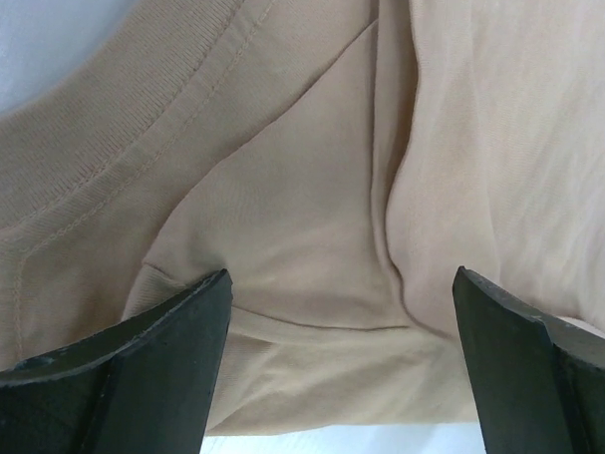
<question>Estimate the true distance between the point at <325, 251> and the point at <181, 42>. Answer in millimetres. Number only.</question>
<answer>88</answer>
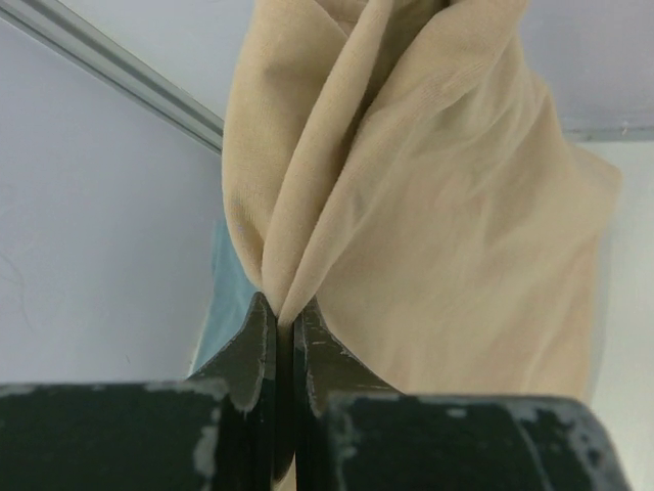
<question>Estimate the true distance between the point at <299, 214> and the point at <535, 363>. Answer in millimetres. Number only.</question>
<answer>229</answer>
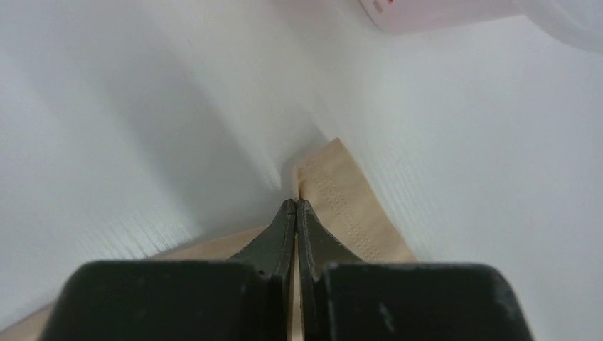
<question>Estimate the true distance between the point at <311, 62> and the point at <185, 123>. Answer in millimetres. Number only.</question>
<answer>71</answer>
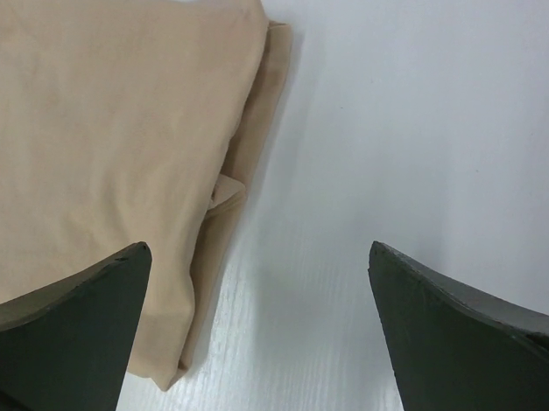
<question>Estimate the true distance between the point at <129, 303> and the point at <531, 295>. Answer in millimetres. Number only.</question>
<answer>184</answer>
